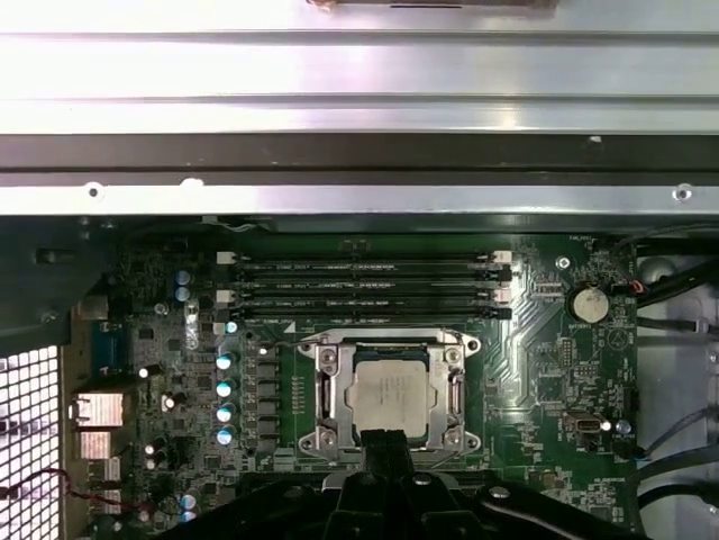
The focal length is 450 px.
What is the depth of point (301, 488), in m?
0.11
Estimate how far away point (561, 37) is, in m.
0.28
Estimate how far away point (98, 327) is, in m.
0.24
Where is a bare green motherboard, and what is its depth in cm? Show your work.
Location: (540, 396)
Endpoints: (143, 383), (635, 372)
Apparent span = √((635 − 143)² + (383 − 372)²) = 492 px
Actual span ≈ 28.1 cm
Distance from the camera = focal length × actual span ÷ apparent span = 450 × 28.1 ÷ 492 = 25.7 cm
